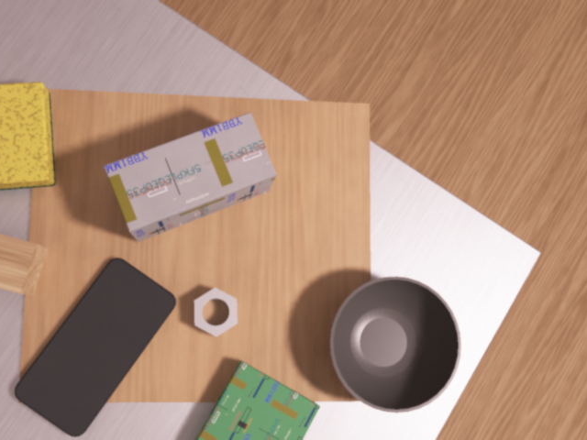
Operator: What's the distance from my viewpoint to the spot at pixel column 175, row 192? A rough figure will do. Don't use digits.
Robot: fifty-eight centimetres
Operator: Depth reading at the phone at column 95, row 347? A rough figure will do. Don't use digits.
Robot: sixty-two centimetres
Operator: Given 80 centimetres, is the sponge at column 15, row 136 nearer the camera than that? (Y/N)
Robot: Y
Operator: what is distance of the box at column 191, row 177 to the camera
A rough figure will do. Don't use digits.
Robot: fifty-eight centimetres
Operator: What's the range from the camera to the bowl at column 395, row 344? A rough figure will do. Don't use digits.
Robot: sixty-six centimetres
Operator: Guess how far the spot at pixel column 550, row 177 is from the lens. A rough figure will do. Don't use digits.
Robot: one hundred sixty-six centimetres
